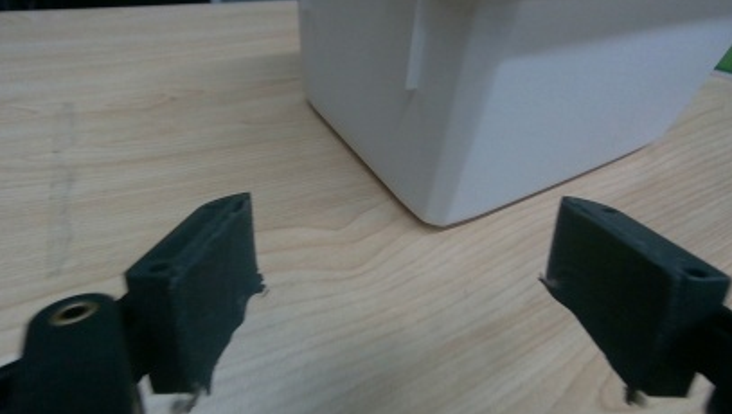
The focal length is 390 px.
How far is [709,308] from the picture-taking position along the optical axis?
0.065 m

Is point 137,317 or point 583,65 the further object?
point 583,65

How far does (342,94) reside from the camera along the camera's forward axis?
0.720 ft

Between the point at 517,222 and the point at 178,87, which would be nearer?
the point at 517,222

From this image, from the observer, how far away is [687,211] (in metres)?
0.226

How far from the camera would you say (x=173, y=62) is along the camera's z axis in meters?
0.314

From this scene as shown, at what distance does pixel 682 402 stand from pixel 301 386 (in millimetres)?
135

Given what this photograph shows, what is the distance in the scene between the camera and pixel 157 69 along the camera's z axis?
303 millimetres

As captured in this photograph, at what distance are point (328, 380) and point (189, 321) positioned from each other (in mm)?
85

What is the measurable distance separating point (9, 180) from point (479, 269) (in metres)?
0.242

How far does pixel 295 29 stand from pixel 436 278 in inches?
12.35

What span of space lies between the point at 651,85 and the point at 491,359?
0.567 feet

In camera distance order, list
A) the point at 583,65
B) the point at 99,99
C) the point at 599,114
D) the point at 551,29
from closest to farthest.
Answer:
the point at 551,29 → the point at 583,65 → the point at 599,114 → the point at 99,99

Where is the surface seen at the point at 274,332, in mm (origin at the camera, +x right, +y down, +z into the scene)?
(-36, 48, 151)

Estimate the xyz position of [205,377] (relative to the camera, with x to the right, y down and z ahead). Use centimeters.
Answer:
(-3.0, 3.1, 7.2)

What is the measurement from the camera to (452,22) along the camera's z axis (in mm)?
132

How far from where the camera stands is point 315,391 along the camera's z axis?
0.445ft

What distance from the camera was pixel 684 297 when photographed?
2.53 inches

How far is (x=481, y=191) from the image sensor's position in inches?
7.28

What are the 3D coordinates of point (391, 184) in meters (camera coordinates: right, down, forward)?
(0.013, -0.012, 0.206)

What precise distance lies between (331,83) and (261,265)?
0.115 m

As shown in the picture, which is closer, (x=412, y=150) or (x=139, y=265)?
(x=139, y=265)

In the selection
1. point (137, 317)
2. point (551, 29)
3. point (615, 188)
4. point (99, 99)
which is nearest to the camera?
point (137, 317)
